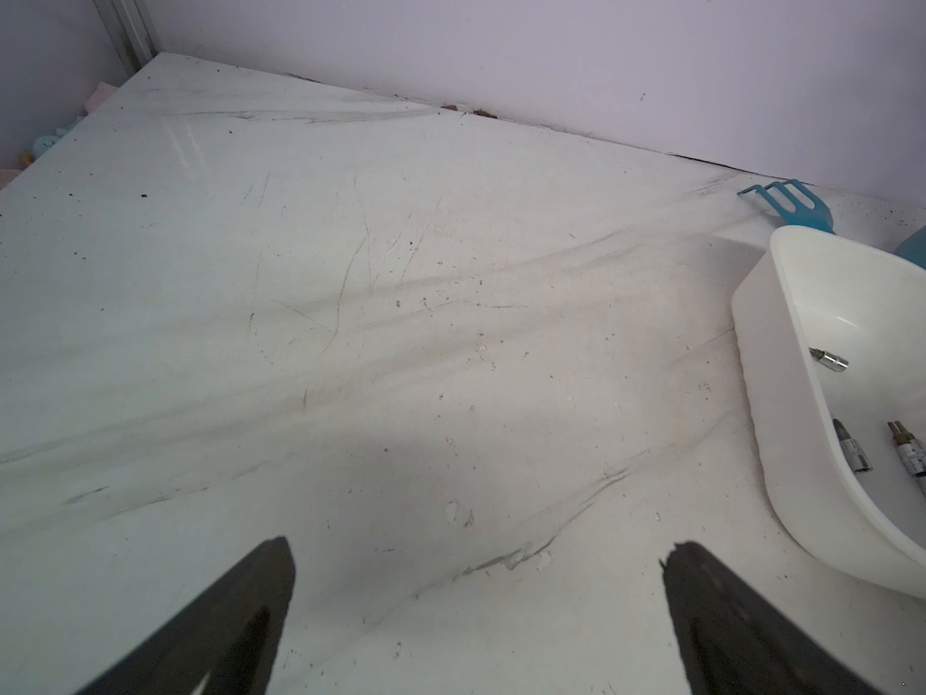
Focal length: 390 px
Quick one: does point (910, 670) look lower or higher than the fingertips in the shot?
lower
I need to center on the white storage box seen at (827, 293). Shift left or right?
right
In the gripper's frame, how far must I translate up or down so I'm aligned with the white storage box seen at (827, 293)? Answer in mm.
34 mm down
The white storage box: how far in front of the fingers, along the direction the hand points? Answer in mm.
269 mm
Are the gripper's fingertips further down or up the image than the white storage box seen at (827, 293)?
down
